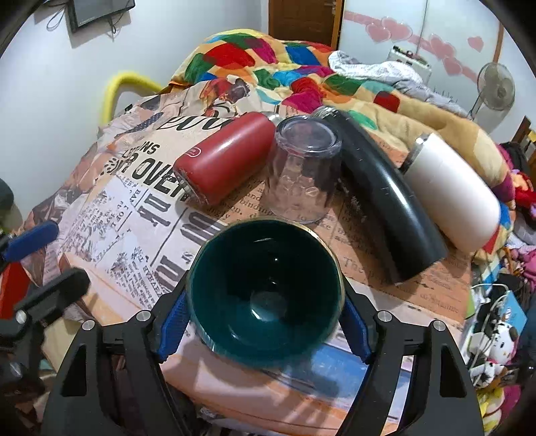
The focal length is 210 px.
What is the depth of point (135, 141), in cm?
41.9
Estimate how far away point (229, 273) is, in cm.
11.6
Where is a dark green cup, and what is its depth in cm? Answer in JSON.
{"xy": [265, 286], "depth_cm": 13.2}
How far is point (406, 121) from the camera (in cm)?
40.2
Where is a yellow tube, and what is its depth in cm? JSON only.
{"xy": [125, 77], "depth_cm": 80.4}
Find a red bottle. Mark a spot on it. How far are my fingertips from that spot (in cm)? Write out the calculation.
Where the fingertips would meet: at (263, 279), depth: about 12.9 cm
Red bottle: at (214, 167), depth: about 17.4 cm
Ahead = object depth - fingertip depth = 17.4 - 12.9 = 4.5 cm
Right of the fingertips: about -4.2 cm
Down from the fingertips: about -8.4 cm
Total distance = sqrt(ahead^2 + right^2 + down^2) = sqrt(4.5^2 + (-4.2)^2 + (-8.4)^2) = 10.4 cm
